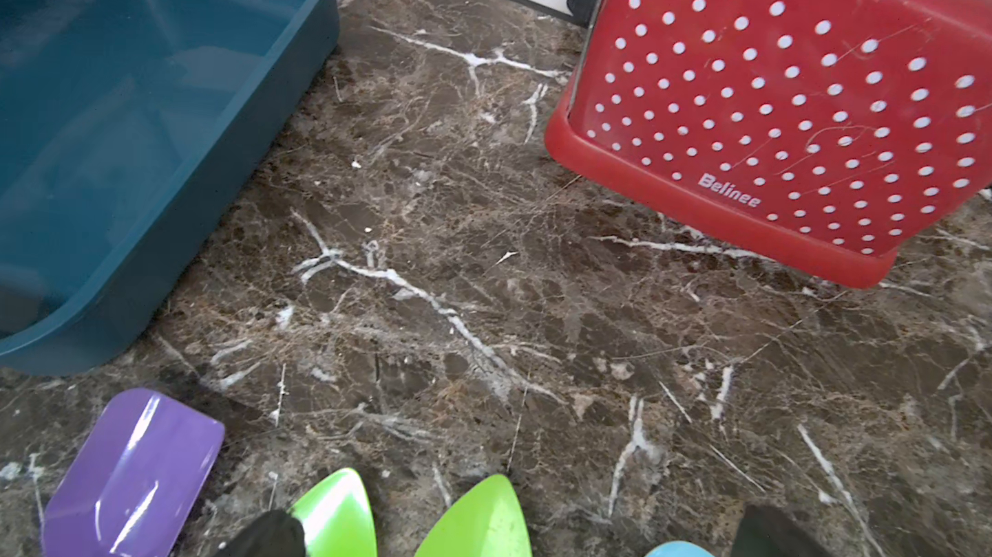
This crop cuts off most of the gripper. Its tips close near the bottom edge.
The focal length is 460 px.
What 3D move, in the hand's own frame, puts the fingertips on the red dotted toaster located at (818, 76)?
A. right by 0.16 m, down by 0.06 m, forward by 0.20 m B. right by 0.16 m, up by 0.06 m, forward by 0.20 m C. left by 0.16 m, down by 0.06 m, forward by 0.20 m D. left by 0.16 m, up by 0.06 m, forward by 0.20 m
Answer: B. right by 0.16 m, up by 0.06 m, forward by 0.20 m
Give the lateral move that would center the gripper on the purple shovel located at (120, 503).
A. left by 0.20 m B. right by 0.20 m
Answer: A. left by 0.20 m
How far forward along the approach axis does the purple shovel located at (120, 503) sit relative to the gripper's fingertips?
A. 0.10 m B. 0.05 m
Answer: A. 0.10 m
